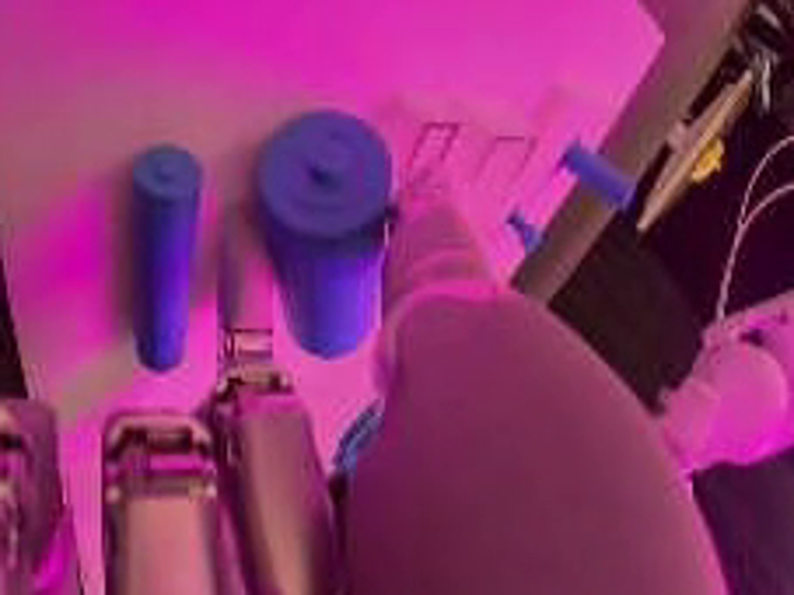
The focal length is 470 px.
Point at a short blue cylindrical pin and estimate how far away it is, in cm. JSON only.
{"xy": [162, 180], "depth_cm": 8.8}
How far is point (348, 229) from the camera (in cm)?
11.2
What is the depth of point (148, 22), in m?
0.074
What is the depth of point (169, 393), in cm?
16.0
